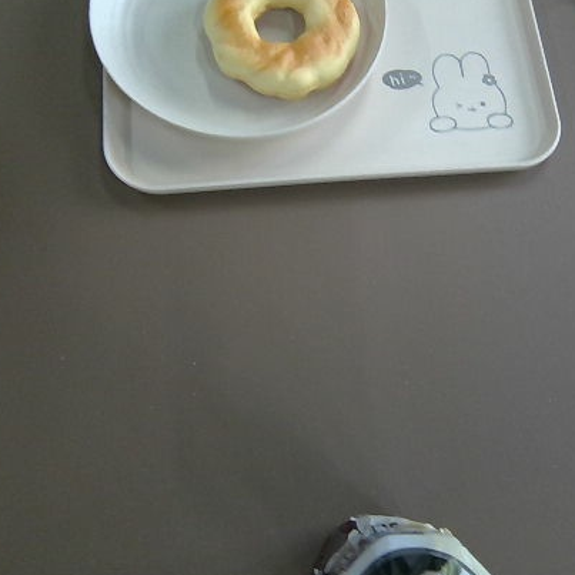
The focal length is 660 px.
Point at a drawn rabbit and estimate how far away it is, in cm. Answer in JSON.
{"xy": [470, 102], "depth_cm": 47.4}
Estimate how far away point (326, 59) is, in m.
0.441
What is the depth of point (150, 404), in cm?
38.9
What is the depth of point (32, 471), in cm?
37.1
